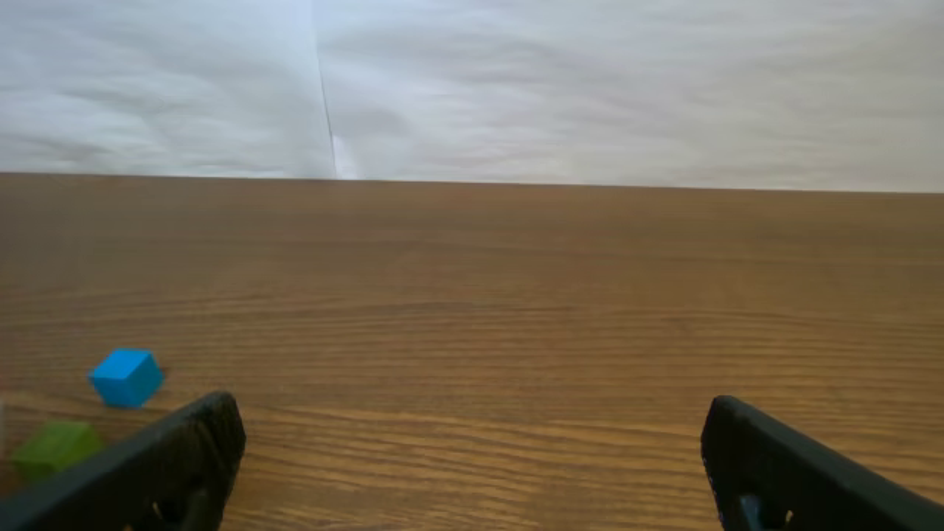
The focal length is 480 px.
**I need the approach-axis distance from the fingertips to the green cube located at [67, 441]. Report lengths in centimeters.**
11.1 centimeters

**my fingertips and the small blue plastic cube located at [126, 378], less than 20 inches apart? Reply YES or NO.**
YES

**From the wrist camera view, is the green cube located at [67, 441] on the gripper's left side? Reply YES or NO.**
YES

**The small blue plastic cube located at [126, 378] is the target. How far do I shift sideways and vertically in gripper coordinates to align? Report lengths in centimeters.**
left: 22.6 centimeters / down: 13.5 centimeters

